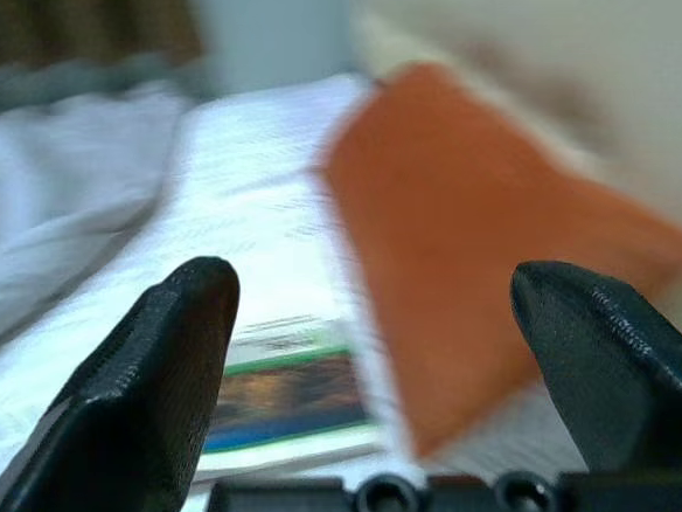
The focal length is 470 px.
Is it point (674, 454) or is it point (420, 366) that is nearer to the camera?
point (674, 454)

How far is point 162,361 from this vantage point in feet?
0.22

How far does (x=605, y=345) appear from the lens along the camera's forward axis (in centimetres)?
7.1

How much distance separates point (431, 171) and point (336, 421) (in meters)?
0.24

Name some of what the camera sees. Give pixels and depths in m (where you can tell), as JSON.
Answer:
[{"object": "pillow", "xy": [477, 269]}, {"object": "book", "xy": [286, 393], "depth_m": 0.432}]

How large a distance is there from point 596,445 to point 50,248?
62.3 cm

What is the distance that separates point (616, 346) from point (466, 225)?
315mm

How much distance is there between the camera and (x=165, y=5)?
904mm

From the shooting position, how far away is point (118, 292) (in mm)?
568

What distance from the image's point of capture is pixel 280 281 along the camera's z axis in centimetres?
55.3

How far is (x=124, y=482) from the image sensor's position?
64mm

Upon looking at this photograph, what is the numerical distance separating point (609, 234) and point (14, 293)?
56.6 cm

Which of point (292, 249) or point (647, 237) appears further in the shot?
point (292, 249)

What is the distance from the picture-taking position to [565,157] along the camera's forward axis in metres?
0.43

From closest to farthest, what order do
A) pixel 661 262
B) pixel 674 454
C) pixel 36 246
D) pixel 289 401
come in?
pixel 674 454 < pixel 661 262 < pixel 289 401 < pixel 36 246

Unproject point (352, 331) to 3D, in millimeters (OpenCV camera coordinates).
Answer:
(11, 76, 482)

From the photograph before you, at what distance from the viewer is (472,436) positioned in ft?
1.28

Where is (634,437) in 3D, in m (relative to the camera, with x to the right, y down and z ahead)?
(0.041, 0.026, 0.066)
